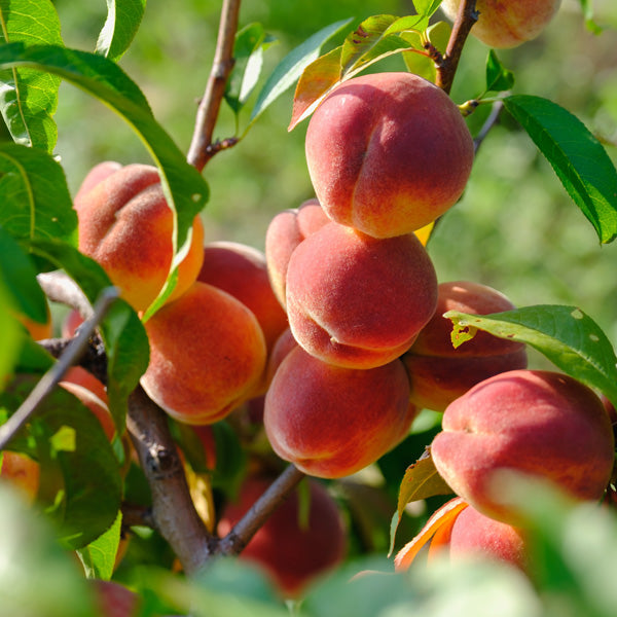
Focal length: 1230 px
deeper object, the shaded leaf located at (294, 67) vs the green leaf located at (111, 326) = The shaded leaf.
the twig located at (168, 483) est. width = 17 mm.
the leaf with serrated edge located at (572, 158) observed depth = 530 mm.
the peach located at (525, 438) width = 66 mm.
Distance (the peach located at (525, 438), the twig located at (168, 483)) = 200 mm.
